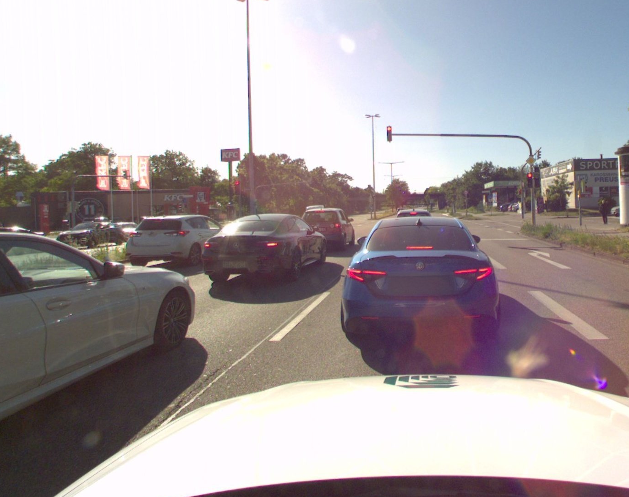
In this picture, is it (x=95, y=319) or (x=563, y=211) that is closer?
(x=95, y=319)

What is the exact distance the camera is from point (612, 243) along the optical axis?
11263 mm

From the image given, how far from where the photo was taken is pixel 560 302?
6.52 metres

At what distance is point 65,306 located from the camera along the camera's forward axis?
4032 millimetres

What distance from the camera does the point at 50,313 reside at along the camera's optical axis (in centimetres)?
388

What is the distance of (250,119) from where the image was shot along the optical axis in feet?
88.4

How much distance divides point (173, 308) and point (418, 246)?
296 centimetres

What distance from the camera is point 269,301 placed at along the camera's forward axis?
798 cm

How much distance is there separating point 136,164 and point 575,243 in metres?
55.0

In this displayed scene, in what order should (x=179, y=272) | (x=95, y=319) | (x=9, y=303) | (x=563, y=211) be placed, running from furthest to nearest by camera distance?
(x=563, y=211) → (x=179, y=272) → (x=95, y=319) → (x=9, y=303)

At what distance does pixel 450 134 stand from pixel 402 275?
2090 centimetres

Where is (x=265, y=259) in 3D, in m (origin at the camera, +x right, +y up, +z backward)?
(-0.84, -0.19, -9.22)

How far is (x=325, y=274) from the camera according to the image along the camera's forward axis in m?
10.7

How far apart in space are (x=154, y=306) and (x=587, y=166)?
55887mm

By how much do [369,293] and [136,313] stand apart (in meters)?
2.25

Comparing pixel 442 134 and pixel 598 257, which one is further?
pixel 442 134

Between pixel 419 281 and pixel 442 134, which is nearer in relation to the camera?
pixel 419 281

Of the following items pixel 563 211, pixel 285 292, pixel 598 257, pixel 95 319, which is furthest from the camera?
pixel 563 211

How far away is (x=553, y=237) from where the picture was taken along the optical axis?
17.0m

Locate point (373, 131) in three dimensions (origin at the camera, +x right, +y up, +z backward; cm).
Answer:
(844, 1604, -6028)

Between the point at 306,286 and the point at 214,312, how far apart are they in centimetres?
228

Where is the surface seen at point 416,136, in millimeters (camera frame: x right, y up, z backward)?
(5775, 6130, -23731)

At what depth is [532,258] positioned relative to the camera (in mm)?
12147
